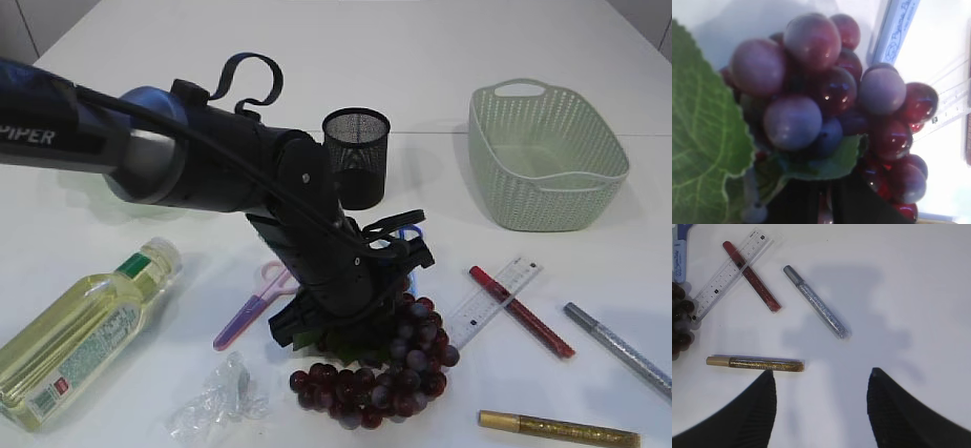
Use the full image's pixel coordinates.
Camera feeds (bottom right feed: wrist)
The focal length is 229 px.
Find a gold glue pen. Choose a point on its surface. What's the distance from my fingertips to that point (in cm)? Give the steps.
Where the fingertips would meet: pixel (820, 375), depth ≈ 12.1 cm
Gold glue pen: pixel (756, 363), depth ≈ 30.0 cm
Ahead = object depth - fingertip depth = 30.0 - 12.1 = 17.9 cm
Right of the fingertips ≈ -8.5 cm
Down from the fingertips ≈ 2.2 cm
Distance = sqrt(ahead^2 + right^2 + down^2) = sqrt(17.9^2 + (-8.5)^2 + 2.2^2) = 19.9 cm
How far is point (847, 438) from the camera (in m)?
0.286
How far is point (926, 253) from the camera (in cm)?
31.4
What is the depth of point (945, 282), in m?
0.305
